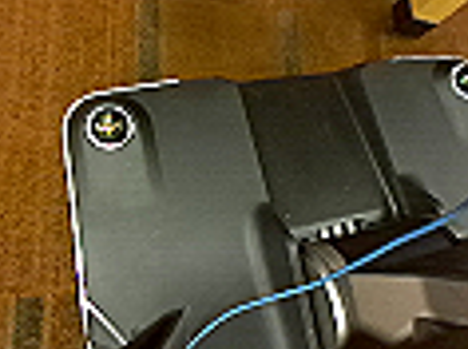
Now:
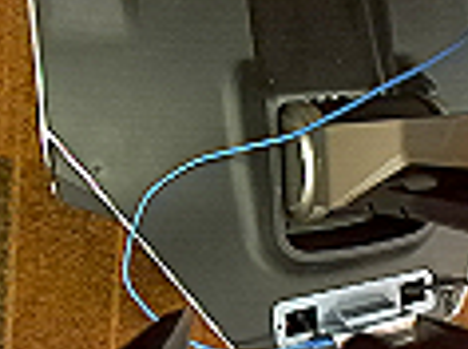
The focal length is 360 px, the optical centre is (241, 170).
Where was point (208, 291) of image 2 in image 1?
out of view
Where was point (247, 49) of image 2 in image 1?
[262, 193]
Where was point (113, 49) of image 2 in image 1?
[142, 214]
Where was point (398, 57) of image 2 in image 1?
[401, 177]
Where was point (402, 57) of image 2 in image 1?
[404, 176]
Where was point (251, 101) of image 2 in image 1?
[272, 242]
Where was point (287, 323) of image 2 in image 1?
out of view
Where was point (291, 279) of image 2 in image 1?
out of view
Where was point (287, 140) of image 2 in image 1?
[314, 287]
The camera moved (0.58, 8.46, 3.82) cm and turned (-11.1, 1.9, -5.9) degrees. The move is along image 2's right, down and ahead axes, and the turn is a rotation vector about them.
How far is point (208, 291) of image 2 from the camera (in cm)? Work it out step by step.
In image 1: out of view, so can't triangulate
Depth ≈ 38.5 cm
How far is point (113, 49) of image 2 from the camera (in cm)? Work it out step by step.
In image 1: (142, 214)
Lens distortion: small
Without the rotation = (142, 214) rotated by (11.1, -1.9, 5.9) degrees = (129, 133)
Parallax in y = 133 - 49 = 84 px
Pixels from centre = 133 - 170 = -37 px
Depth = (focal length * move down - pixels from centre * move ahead) / parallax = (360 * 8.46 - (-37) * 3.82) / 84 = (3045.6 - (-141.34)) / 84 = 3186.94 / 84 = 37.9 cm
